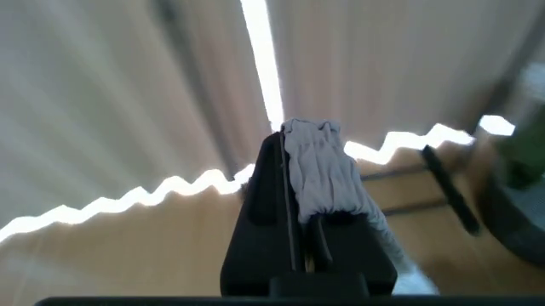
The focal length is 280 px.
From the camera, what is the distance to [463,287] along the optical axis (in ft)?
2.749

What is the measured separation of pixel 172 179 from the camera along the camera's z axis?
1180 millimetres

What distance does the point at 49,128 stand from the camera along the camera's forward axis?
89.4 centimetres

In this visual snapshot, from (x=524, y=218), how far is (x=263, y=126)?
2.670 ft

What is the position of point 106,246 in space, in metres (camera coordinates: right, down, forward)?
(-0.671, 0.395, 1.136)

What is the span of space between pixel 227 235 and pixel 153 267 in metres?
0.306

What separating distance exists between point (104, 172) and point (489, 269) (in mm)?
1402

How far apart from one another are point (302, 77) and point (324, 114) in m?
0.177

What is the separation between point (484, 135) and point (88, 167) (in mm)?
1579

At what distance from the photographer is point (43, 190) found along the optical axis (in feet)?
3.786

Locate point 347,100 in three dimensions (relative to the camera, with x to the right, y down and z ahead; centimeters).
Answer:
(26.5, -17.3, 93.3)

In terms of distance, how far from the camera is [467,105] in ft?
3.373

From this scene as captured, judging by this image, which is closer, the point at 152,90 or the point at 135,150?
the point at 152,90

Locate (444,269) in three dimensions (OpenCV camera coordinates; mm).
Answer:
(561, 380, 876)

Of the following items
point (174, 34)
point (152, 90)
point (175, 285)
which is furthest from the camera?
point (175, 285)

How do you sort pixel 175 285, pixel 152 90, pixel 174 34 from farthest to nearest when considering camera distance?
1. pixel 175 285
2. pixel 152 90
3. pixel 174 34

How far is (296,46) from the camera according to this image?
76.2 cm

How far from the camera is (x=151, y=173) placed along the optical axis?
1.148 metres

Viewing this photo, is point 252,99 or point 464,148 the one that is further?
point 464,148

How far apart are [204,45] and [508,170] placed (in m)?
0.826

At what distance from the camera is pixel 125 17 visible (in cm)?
65.5

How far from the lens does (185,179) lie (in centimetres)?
119.1
